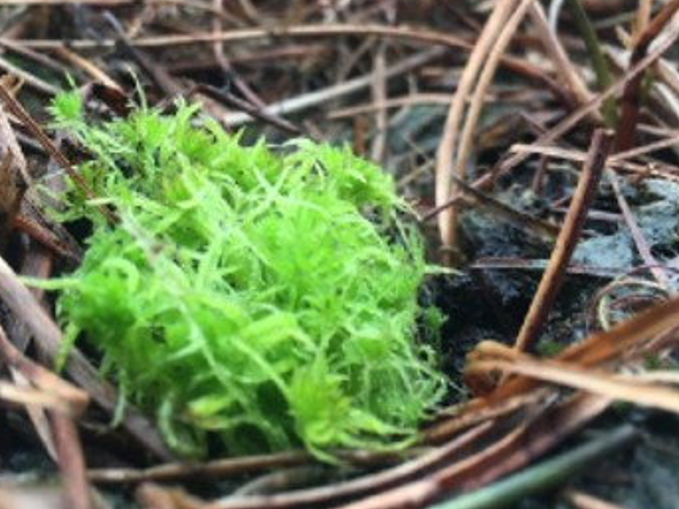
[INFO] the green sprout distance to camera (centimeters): 21
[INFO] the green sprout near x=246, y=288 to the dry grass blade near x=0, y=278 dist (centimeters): 3
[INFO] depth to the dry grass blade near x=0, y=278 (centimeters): 20
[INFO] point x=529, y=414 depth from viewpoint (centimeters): 19
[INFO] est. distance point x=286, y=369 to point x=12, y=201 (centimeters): 5
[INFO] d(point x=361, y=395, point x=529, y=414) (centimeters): 2
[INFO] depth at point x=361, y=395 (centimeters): 20
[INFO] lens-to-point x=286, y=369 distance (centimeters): 19
